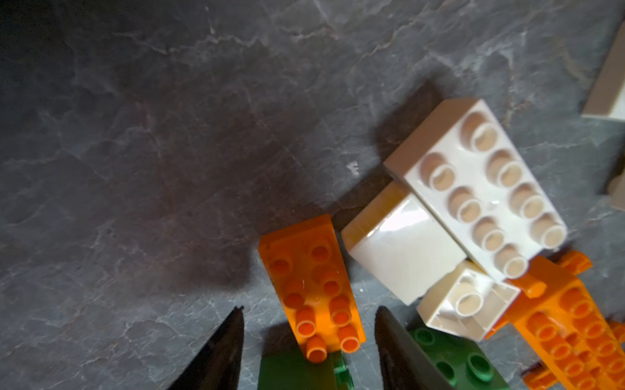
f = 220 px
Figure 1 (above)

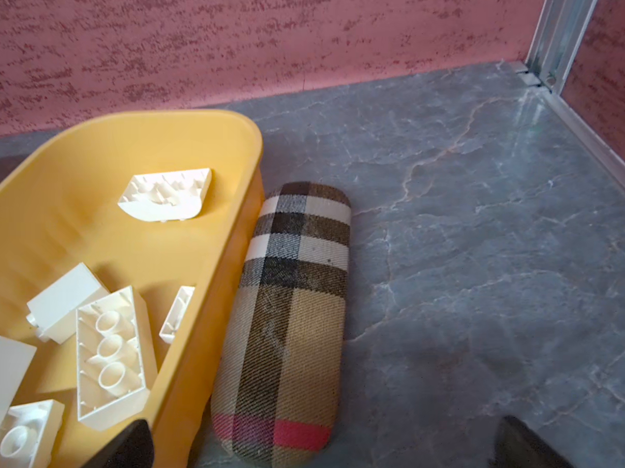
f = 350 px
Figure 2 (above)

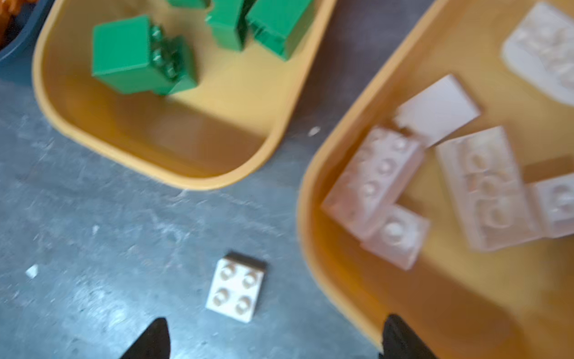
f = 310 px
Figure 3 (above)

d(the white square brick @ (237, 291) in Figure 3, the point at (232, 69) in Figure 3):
15 cm
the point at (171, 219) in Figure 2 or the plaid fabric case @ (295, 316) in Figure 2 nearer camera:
The plaid fabric case @ (295, 316) in Figure 2
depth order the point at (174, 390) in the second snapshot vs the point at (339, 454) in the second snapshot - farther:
The point at (339, 454) in the second snapshot
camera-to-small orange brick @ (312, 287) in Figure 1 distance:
10 cm
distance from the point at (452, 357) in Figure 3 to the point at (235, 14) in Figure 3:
25 cm
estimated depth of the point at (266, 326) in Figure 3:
22 cm
